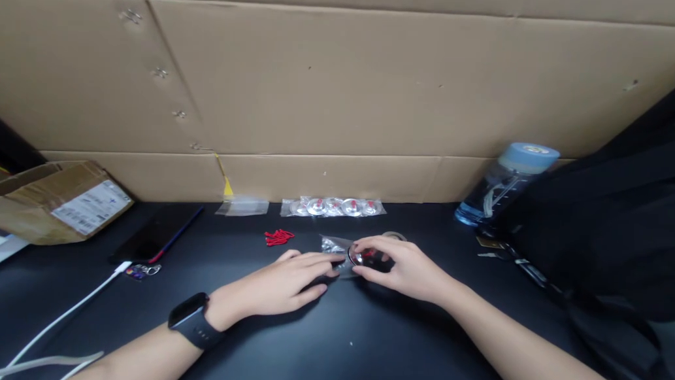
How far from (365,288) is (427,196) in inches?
12.67

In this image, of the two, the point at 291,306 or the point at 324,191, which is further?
the point at 324,191

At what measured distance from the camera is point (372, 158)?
16.99 inches

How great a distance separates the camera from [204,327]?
0.237m

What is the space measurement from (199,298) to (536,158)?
56.1 centimetres

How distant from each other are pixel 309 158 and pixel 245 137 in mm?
131

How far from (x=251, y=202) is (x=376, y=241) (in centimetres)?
33.5

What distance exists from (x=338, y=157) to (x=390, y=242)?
23.8 cm

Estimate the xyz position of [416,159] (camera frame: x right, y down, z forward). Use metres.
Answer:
(0.172, -0.088, 0.441)

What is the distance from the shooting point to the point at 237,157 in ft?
1.339

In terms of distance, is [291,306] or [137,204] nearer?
[291,306]

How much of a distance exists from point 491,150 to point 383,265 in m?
0.384

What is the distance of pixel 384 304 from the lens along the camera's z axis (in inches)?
13.42

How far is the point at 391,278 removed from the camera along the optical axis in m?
0.291

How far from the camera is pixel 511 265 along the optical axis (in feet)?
1.323

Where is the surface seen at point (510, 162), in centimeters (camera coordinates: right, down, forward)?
(30.5, -6.4, 35.6)

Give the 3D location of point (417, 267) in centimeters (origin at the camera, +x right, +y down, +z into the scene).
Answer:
(10.3, 13.1, 27.3)

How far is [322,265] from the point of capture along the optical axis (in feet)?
1.083

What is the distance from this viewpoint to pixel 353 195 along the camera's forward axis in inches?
20.06

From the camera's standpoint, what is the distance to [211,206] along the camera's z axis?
48.9 centimetres
